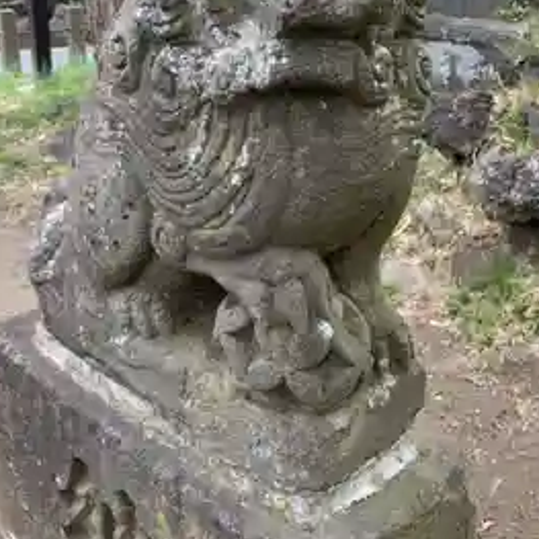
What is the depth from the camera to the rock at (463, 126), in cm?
342.8
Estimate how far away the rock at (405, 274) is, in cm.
305.2
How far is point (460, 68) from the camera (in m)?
3.672
